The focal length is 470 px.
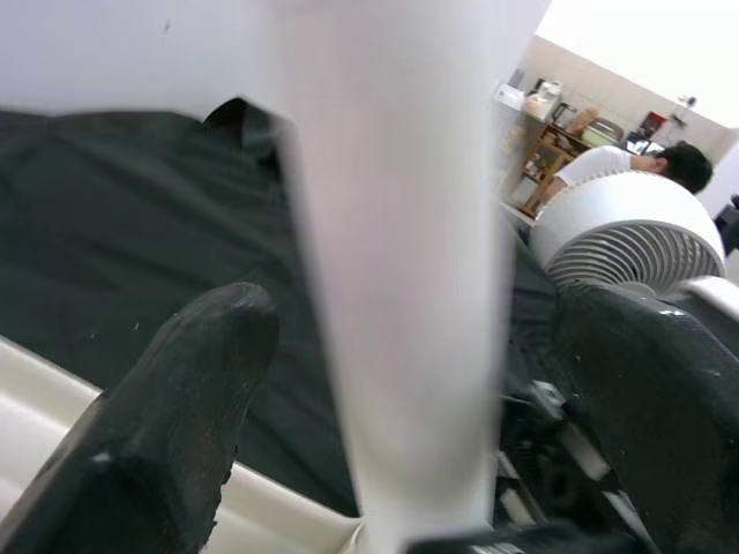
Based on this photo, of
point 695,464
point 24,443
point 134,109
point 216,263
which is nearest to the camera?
point 695,464

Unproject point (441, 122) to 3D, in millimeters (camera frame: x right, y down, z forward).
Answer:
(12, -27, 81)

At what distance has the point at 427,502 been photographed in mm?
107

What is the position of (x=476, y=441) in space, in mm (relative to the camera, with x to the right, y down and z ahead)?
(23, 38, 105)

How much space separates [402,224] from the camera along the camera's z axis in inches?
3.41

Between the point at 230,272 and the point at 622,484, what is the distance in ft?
1.111

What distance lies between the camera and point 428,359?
0.095 m

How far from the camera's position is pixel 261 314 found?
90mm

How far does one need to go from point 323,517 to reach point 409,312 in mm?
169

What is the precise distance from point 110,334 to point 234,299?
23.1cm

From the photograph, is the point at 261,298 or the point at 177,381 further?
the point at 261,298

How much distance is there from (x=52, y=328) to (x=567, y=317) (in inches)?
10.85

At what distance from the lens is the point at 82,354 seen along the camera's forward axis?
9.97 inches

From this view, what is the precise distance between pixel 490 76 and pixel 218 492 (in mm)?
86

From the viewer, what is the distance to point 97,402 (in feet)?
0.207

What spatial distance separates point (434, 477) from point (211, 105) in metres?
0.603

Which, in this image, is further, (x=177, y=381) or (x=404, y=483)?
(x=404, y=483)

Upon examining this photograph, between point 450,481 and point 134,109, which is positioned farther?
point 134,109

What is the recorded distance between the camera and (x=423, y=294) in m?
0.092

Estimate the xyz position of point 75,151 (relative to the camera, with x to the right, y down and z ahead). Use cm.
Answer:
(-25.7, -10.7, 39.5)

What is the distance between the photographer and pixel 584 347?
91 millimetres

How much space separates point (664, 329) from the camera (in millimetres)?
72

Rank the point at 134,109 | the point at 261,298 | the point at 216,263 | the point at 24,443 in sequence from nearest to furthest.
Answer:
1. the point at 261,298
2. the point at 24,443
3. the point at 216,263
4. the point at 134,109
